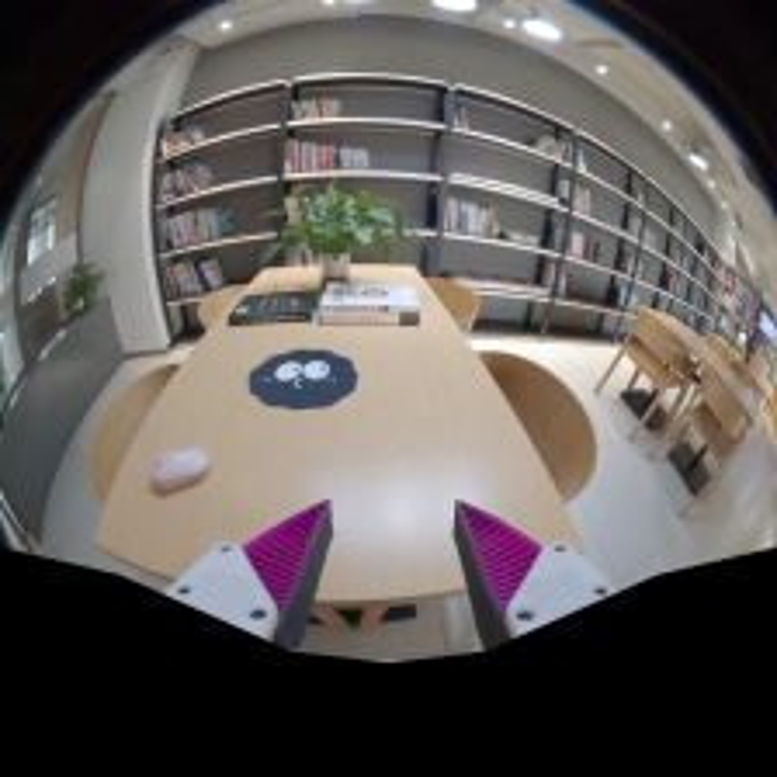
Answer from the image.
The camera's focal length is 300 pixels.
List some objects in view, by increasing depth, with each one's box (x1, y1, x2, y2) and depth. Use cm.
1. pink computer mouse: [149, 447, 208, 489]; 34.1 cm
2. black mouse pad: [250, 350, 357, 409]; 57.3 cm
3. wooden chair: [479, 350, 597, 503]; 64.2 cm
4. book: [319, 281, 420, 316]; 79.6 cm
5. book: [229, 291, 316, 326]; 80.1 cm
6. wooden chair: [198, 284, 246, 330]; 110.9 cm
7. wooden chair: [427, 278, 482, 333]; 116.5 cm

